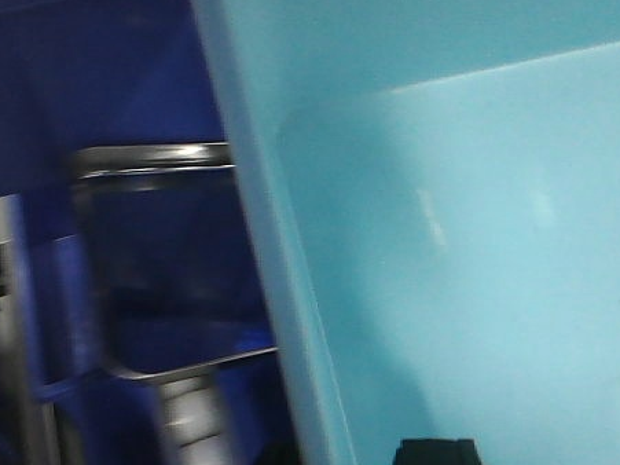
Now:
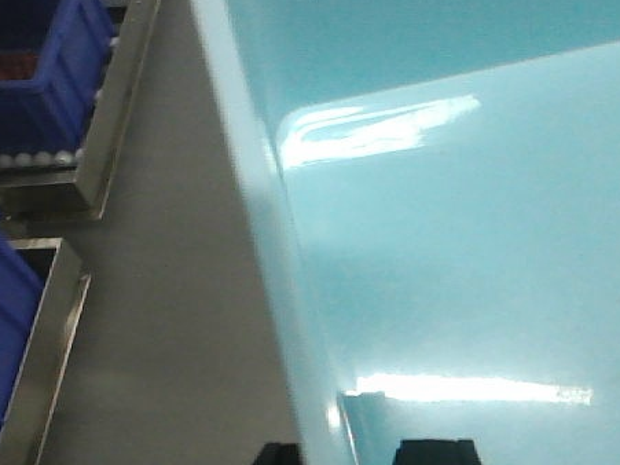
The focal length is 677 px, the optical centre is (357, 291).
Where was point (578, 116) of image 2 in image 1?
[578, 119]
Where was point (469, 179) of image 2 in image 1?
[470, 182]
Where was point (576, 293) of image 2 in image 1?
[577, 295]
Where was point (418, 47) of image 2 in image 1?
[420, 50]
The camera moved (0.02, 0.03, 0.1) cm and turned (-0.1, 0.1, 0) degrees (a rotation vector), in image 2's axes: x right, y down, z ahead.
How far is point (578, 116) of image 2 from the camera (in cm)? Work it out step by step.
In image 1: (578, 119)
Lens distortion: small
With the camera's turn undone = (578, 119) rotated by (0.1, -0.1, 0) degrees = (577, 118)
Shift in y = 118 - 116 = 2 px, too small to triangulate
Depth by eye ≈ 20.2 cm
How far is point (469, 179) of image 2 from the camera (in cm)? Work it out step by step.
In image 1: (470, 182)
Lens distortion: small
With the camera's turn undone = (470, 182) rotated by (0.1, -0.1, 0) degrees = (469, 181)
Shift in y = 181 - 179 = 2 px, too small to triangulate
Depth by eye ≈ 20.1 cm
